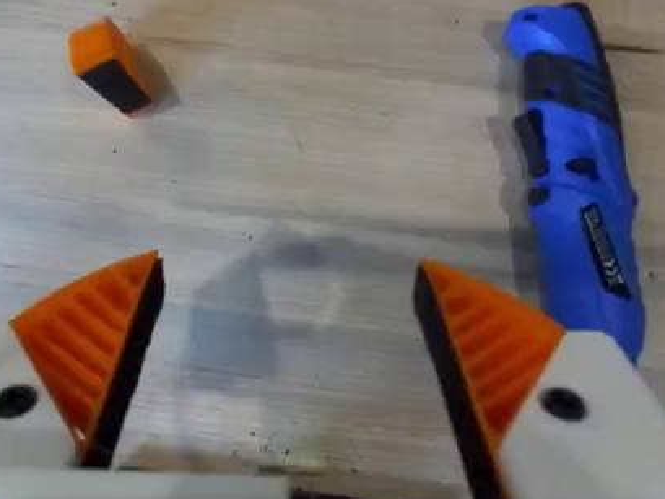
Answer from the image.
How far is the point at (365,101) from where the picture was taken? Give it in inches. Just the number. 14
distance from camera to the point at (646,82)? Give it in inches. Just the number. 14
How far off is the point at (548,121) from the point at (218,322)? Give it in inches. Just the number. 8
